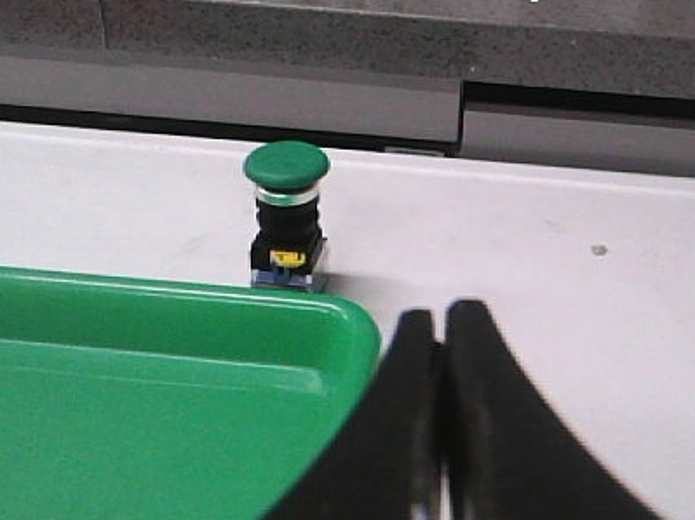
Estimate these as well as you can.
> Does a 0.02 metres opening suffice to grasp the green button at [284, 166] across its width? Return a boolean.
False
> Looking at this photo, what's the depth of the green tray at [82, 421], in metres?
About 0.340 metres.
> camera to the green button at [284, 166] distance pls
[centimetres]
About 38.1 centimetres.
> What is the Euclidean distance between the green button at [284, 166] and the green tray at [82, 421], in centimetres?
About 12.9 centimetres.
